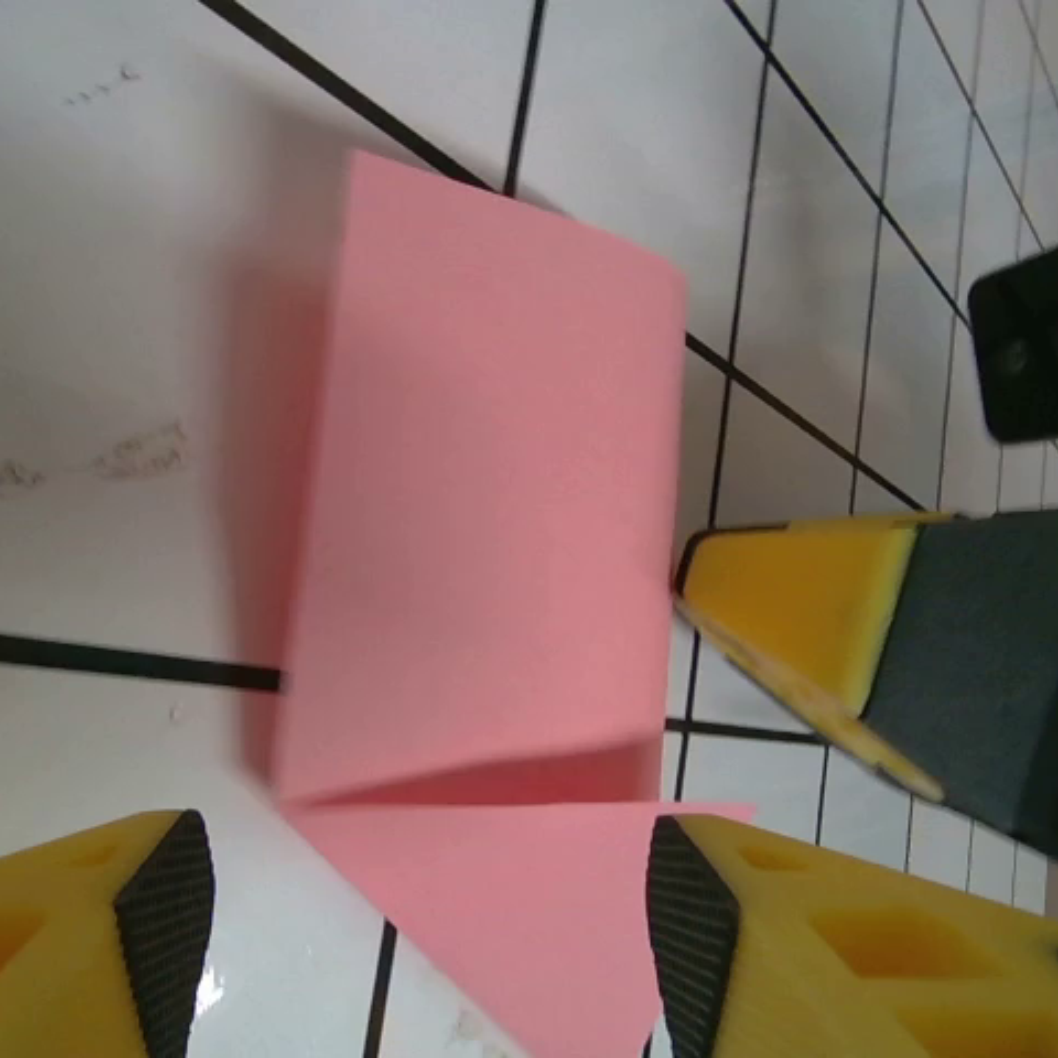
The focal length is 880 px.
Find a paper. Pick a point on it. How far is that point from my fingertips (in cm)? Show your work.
Where the fingertips would meet: pixel (429, 851), depth ≈ 9.4 cm
Paper: pixel (477, 671), depth ≈ 16.0 cm
Ahead = object depth − fingertip depth = 16.0 − 9.4 = 6.6 cm
Right of the fingertips ≈ 1.0 cm
Down from the fingertips ≈ -0.9 cm
Total distance = √(ahead² + right² + down²) = √(6.6² + 1.0² + (-0.9)²) = 6.7 cm
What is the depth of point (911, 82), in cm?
34.7
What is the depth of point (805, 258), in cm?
28.0
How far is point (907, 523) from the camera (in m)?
0.16
